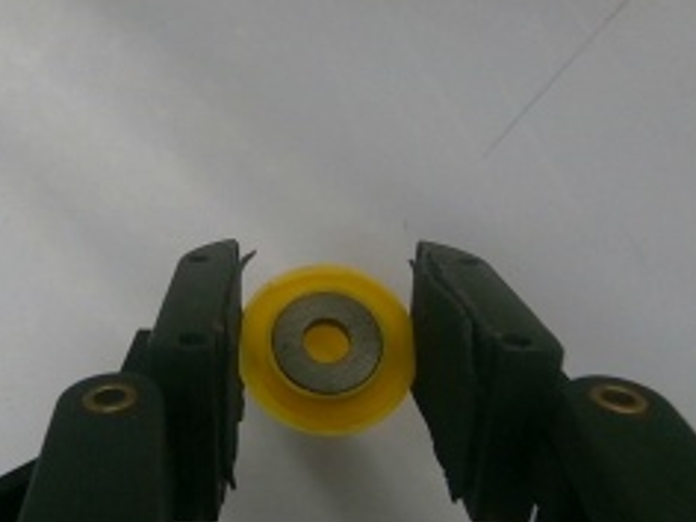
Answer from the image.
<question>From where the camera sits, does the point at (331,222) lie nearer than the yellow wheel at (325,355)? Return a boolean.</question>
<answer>False</answer>
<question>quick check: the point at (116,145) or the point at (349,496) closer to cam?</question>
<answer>point at (349,496)</answer>
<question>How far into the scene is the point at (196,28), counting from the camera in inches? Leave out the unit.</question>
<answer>7.1</answer>
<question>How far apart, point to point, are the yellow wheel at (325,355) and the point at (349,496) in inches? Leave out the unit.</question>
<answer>1.8</answer>
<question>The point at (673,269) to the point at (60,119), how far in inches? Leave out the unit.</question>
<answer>6.0</answer>
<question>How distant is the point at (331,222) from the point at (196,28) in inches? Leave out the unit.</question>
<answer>2.9</answer>
